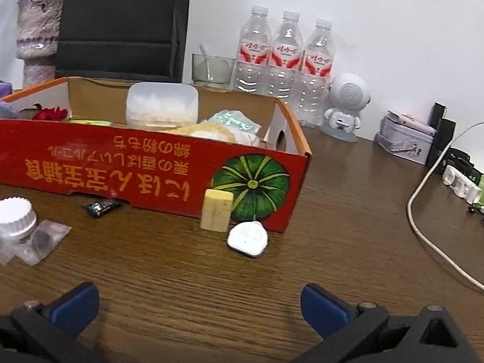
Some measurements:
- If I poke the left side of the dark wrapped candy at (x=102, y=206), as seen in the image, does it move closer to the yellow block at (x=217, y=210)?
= yes
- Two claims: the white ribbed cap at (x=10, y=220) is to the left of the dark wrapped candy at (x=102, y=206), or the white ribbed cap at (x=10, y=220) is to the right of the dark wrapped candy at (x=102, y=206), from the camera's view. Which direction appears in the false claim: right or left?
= right
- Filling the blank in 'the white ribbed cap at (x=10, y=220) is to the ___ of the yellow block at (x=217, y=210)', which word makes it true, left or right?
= left
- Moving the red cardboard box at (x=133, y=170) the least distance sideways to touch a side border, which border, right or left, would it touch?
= left
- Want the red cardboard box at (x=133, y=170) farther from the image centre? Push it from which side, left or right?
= right
